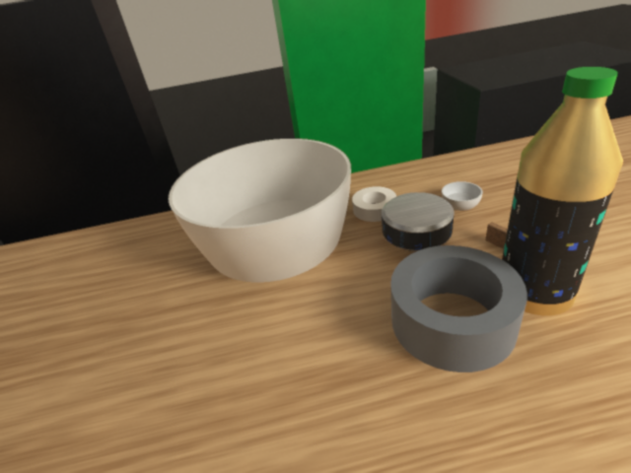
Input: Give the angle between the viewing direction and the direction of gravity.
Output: 54°
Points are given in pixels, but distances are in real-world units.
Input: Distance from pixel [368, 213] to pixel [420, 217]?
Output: 8.1 cm
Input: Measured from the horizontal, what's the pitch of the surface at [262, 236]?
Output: 82°
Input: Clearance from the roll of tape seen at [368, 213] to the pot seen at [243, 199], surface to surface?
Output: 1.9 cm
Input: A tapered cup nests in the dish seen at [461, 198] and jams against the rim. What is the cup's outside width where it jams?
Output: 4.8 cm
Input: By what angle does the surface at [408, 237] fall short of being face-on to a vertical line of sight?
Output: 90°
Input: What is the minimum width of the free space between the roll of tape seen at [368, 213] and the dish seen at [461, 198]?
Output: 6.0 cm
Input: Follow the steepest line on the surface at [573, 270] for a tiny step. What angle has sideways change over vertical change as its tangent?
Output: 0°
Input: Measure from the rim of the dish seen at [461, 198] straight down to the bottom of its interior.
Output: 1.5 cm
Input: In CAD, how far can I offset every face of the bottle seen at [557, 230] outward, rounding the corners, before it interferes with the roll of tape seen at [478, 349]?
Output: 0.4 cm
